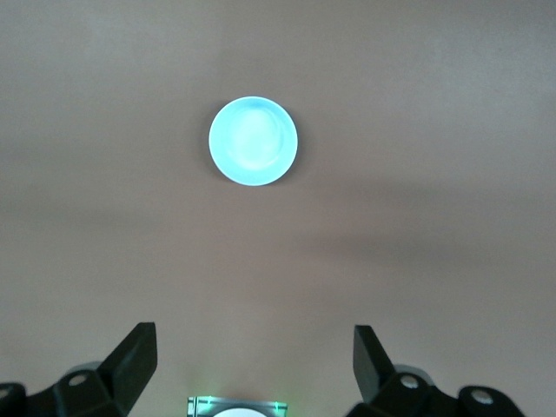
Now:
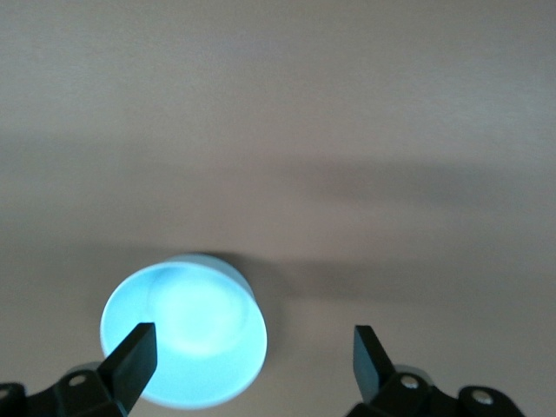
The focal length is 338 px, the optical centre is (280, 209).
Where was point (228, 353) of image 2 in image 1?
[269, 166]
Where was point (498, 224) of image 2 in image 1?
[422, 94]
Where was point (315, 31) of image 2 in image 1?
out of view
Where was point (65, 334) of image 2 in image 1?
[175, 152]
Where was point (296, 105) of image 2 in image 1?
[315, 18]
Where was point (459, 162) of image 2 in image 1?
[401, 56]
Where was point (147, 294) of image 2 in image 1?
[226, 125]
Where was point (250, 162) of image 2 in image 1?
[288, 50]
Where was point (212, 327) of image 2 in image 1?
[260, 149]
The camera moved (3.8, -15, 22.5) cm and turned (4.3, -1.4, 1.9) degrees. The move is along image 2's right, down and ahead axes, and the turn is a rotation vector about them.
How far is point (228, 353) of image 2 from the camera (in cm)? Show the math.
Same point in image 1: (269, 166)
Lens distortion: small
With the camera's turn undone = (269, 166) rotated by (-4.3, 1.4, -1.9) degrees = (276, 192)
Parallax in y = 192 - 353 = -161 px
Pixels from centre = 192 - 209 = -17 px
Depth = (focal length · move down - pixels from centre · move ahead) / parallax = (338 · (-15) - (-17) · 22.5) / (-161) = (-5070 - (-382.5)) / (-161) = -4687.5 / (-161) = 29.1 cm
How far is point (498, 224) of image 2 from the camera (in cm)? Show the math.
Same point in image 1: (422, 94)
Lens distortion: small
With the camera's turn undone = (422, 94) rotated by (-4.3, 1.4, -1.9) degrees = (425, 116)
Parallax in y = 116 - 224 = -108 px
Pixels from centre = 116 - 209 = -93 px
Depth = (focal length · move down - pixels from centre · move ahead) / parallax = (338 · (-15) - (-93) · 22.5) / (-108) = (-5070 - (-2092.5)) / (-108) = -2977.5 / (-108) = 27.6 cm
